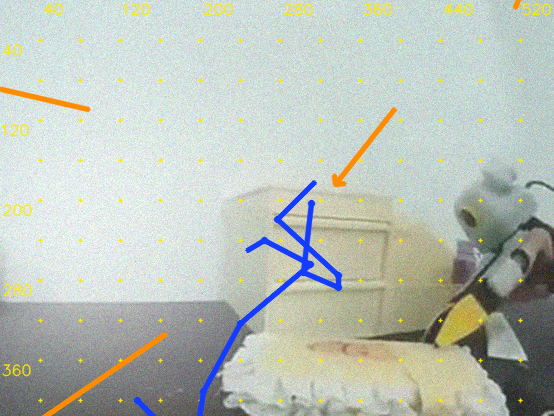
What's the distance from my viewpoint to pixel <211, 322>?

approximately 370 mm

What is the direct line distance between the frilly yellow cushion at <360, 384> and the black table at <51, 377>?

approximately 214 mm

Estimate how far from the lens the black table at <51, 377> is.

approximately 186 mm

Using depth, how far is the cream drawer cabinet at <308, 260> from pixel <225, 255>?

approximately 181 mm

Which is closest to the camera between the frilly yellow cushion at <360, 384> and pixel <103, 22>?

the frilly yellow cushion at <360, 384>

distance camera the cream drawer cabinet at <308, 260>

approximately 317 mm

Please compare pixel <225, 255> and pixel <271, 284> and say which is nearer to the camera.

pixel <271, 284>

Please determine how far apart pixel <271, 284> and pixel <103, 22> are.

approximately 492 mm

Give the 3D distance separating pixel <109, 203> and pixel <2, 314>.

approximately 216 mm

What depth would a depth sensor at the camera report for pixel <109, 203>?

approximately 450 mm

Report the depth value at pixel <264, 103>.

approximately 533 mm

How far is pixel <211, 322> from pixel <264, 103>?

approximately 342 mm

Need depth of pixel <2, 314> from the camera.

approximately 321 mm

